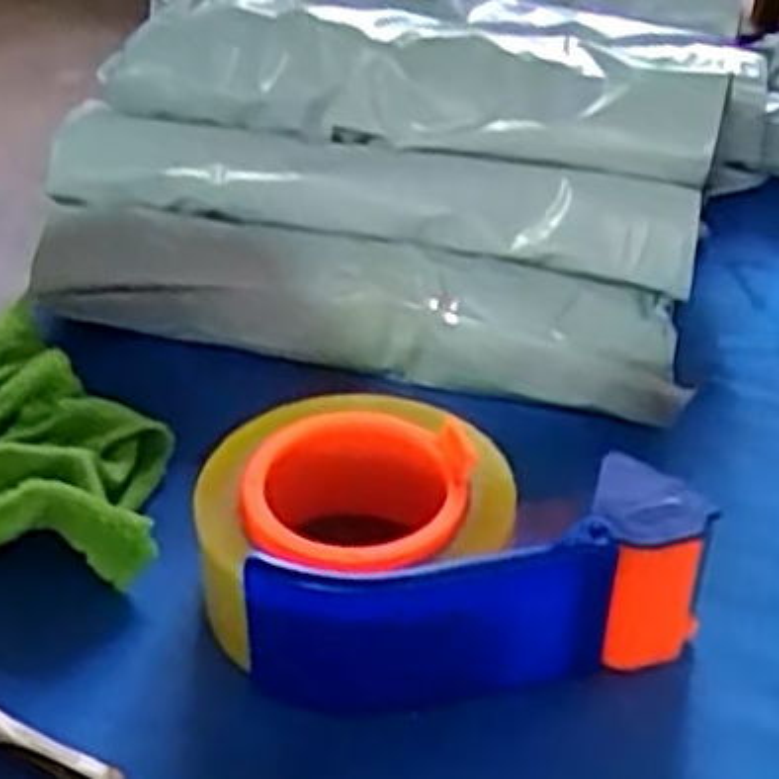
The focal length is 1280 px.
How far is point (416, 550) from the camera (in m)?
0.404
